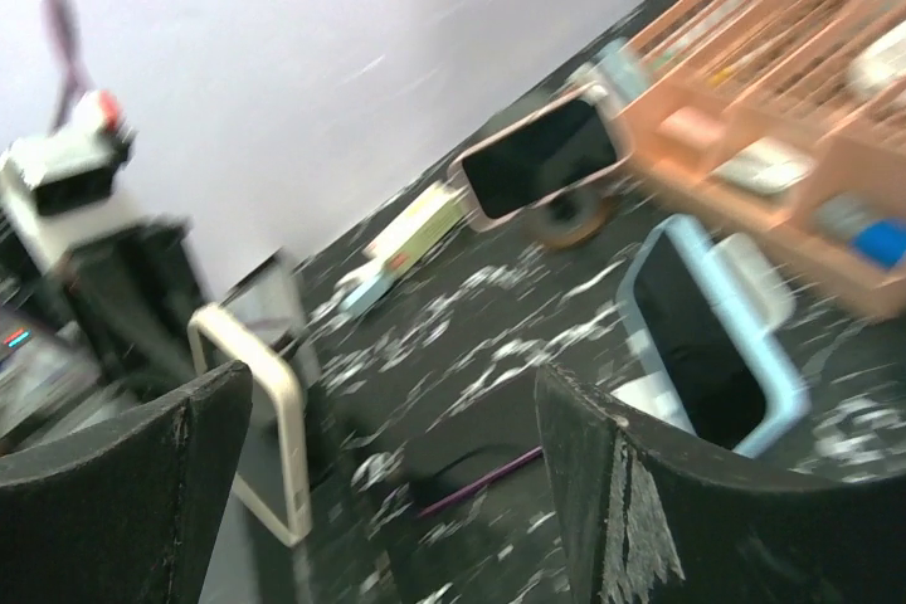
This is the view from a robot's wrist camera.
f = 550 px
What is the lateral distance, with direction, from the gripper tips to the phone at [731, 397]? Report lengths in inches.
Right by 6.8 in
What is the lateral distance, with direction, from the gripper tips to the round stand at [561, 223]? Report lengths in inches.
Right by 6.2 in
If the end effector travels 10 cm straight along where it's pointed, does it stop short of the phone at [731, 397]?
No
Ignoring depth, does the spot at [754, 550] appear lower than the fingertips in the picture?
Yes
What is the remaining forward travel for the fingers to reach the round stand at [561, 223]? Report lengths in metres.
About 0.337 m
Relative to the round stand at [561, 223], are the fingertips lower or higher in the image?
Lower
